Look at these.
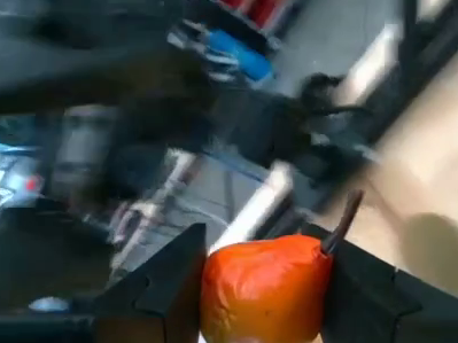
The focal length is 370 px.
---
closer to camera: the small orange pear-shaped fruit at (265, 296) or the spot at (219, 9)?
The small orange pear-shaped fruit at (265, 296) is nearer.
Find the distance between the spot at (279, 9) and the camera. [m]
I'd say 3.63 metres.
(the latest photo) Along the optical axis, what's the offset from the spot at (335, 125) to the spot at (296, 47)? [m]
3.03 metres behind.
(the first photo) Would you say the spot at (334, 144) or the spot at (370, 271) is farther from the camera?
the spot at (334, 144)
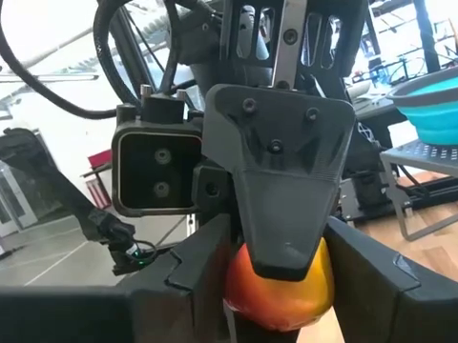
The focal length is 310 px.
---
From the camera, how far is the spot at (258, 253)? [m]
0.07 metres or so.
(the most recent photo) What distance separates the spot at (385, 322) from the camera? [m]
Estimated at 0.06 metres.
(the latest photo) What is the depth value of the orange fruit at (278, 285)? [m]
About 0.08 metres.
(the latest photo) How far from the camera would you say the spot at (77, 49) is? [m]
It's 4.54 metres away.
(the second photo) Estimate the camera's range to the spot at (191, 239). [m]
0.08 metres or so.
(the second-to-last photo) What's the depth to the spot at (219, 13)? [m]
3.60 metres.
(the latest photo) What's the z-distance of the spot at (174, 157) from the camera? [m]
About 0.17 metres from the camera.
